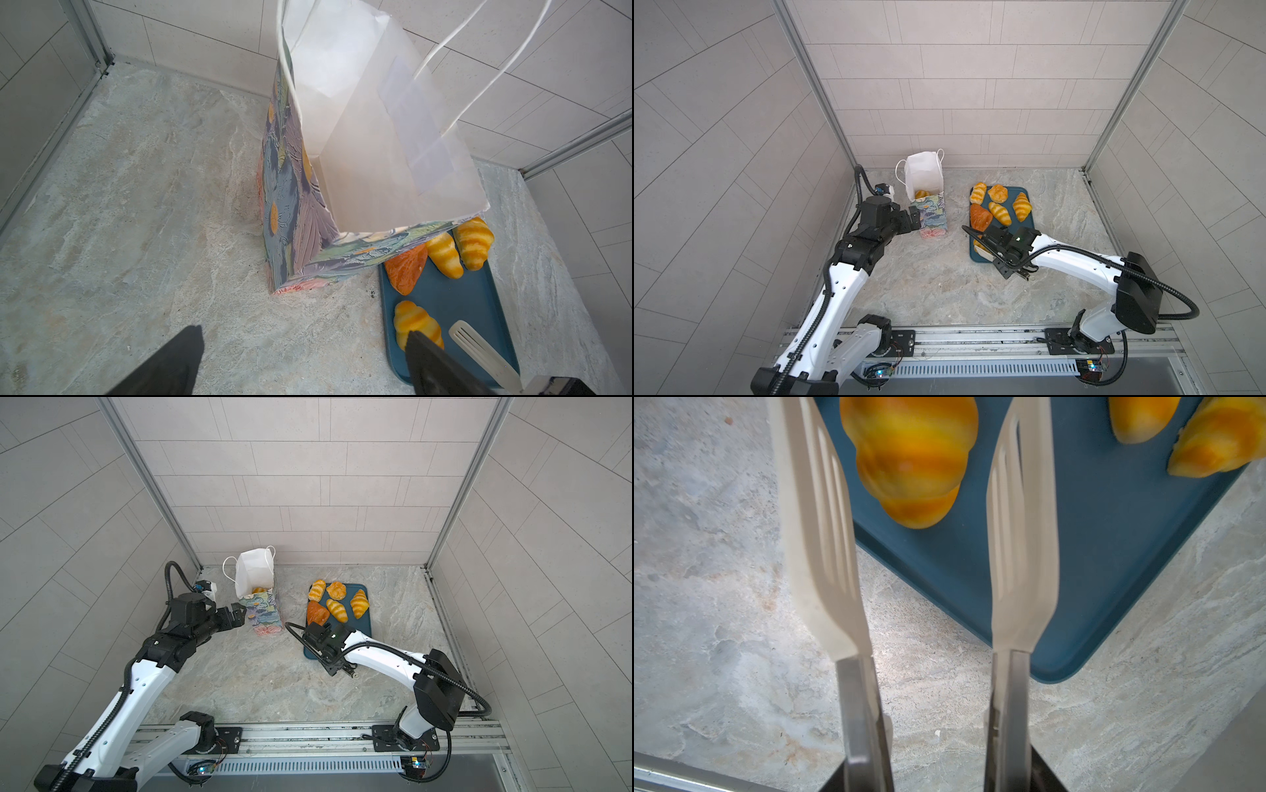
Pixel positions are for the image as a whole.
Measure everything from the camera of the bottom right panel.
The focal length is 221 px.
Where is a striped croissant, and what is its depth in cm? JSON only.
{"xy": [911, 449], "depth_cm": 9.8}
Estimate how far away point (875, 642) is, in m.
0.171
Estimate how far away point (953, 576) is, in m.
0.165
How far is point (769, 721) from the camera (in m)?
0.170
